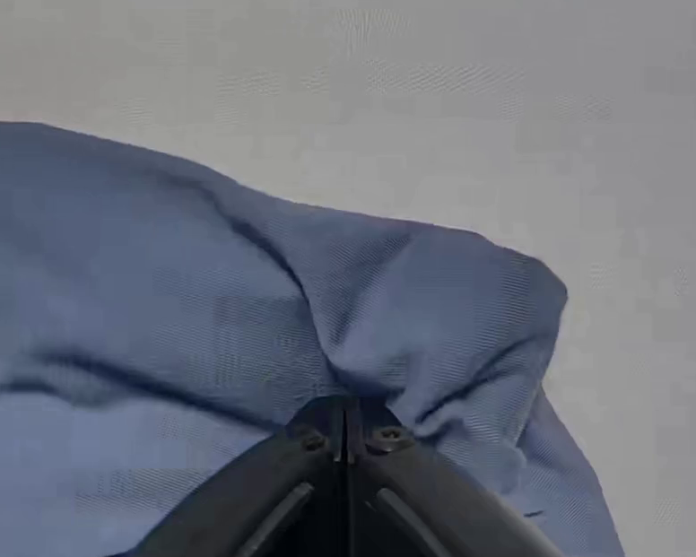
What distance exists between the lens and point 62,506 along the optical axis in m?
0.114

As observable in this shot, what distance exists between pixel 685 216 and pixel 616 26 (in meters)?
0.130

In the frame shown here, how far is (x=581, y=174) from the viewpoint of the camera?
16.5 centimetres

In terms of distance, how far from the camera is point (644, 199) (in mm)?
156

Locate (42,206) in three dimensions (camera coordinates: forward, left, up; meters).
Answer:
(0.169, 0.115, 0.023)

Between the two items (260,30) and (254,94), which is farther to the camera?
(260,30)

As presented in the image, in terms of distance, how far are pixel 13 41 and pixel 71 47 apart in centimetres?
7.4

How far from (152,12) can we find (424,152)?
209 mm

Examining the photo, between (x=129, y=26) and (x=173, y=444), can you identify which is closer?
(x=173, y=444)

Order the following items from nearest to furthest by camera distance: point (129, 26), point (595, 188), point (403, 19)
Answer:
point (595, 188)
point (403, 19)
point (129, 26)

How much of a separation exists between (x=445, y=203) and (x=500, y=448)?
0.083 m

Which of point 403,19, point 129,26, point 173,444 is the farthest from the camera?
point 129,26

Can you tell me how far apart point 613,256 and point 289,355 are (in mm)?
102

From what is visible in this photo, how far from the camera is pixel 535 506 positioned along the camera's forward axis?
4.22 inches

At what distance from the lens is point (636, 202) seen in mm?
156

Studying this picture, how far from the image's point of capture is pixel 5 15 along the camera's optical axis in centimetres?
31.1

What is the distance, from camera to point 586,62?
0.202 m

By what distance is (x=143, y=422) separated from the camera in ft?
0.408

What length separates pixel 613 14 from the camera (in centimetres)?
22.4

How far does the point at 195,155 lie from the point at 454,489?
0.153m

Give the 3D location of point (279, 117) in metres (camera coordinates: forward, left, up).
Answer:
(0.195, 0.028, 0.064)

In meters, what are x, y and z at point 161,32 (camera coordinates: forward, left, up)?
(0.250, 0.106, 0.134)

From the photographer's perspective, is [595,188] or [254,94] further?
[254,94]
